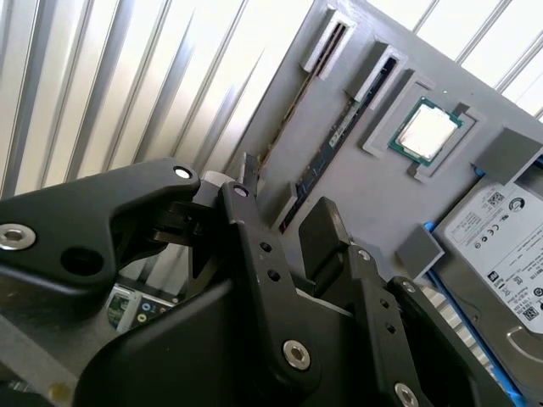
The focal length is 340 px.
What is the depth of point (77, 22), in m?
0.203
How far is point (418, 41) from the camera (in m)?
0.208
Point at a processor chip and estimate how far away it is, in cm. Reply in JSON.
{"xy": [428, 126], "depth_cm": 22.4}
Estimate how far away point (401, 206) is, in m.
0.266
